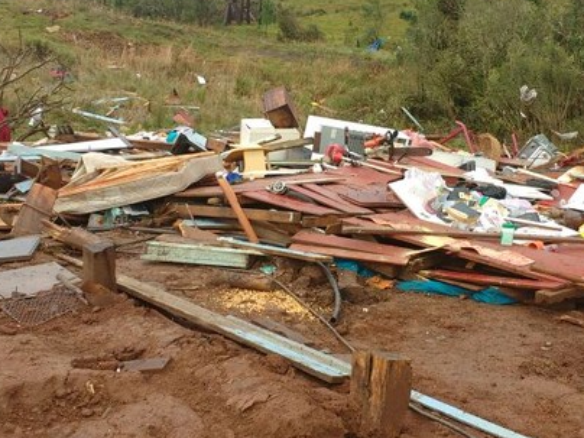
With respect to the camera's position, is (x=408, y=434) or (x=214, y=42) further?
(x=214, y=42)

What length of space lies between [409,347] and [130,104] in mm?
12273

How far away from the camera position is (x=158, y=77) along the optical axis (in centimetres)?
1997

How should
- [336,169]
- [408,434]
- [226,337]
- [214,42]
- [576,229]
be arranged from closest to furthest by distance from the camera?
[408,434] → [226,337] → [576,229] → [336,169] → [214,42]

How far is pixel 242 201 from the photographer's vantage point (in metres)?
7.62

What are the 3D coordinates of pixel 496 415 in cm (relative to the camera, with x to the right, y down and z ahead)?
(107, 102, 403)

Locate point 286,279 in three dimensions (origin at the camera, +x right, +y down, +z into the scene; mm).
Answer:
(-38, 494, 6370)

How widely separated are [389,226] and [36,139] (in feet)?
26.2

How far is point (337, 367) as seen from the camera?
4.28 meters

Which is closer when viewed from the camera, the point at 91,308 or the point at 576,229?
the point at 91,308

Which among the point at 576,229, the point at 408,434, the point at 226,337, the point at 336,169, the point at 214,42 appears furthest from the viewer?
the point at 214,42

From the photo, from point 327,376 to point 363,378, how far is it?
1.97 feet

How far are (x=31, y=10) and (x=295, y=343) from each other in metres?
24.3

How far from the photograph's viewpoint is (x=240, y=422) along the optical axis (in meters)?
3.72

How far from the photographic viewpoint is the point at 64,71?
16.8 m

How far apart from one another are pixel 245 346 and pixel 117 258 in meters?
2.72

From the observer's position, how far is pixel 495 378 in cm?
463

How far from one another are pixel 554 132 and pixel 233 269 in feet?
27.5

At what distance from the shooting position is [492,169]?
29.8 ft

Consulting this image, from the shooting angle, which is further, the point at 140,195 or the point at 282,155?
the point at 282,155

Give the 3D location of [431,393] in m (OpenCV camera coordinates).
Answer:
(0.77, 0.96, 4.27)

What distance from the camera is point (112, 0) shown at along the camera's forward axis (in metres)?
35.1

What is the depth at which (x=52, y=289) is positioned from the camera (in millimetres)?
5838
